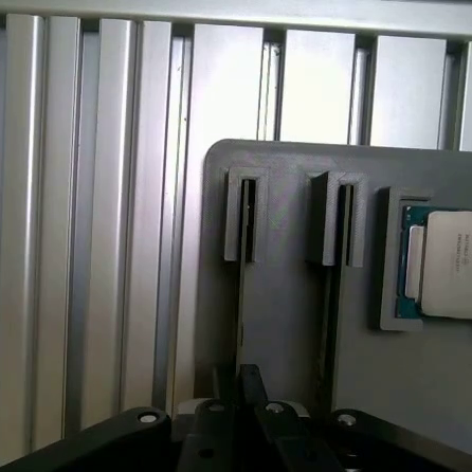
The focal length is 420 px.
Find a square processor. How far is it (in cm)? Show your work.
Pixel: (465, 259)
Opposite edges: (463, 319), (468, 211)
Size in pixels = √((468 − 463)² + (319 − 211)²) = 108 px
Real size ≈ 4.2 cm
Distance = focal length × real size ÷ size in pixels = 420 × 4.2 ÷ 108 = 16.3 cm
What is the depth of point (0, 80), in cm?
18.2
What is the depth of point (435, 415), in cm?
17.8
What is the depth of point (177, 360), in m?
0.183
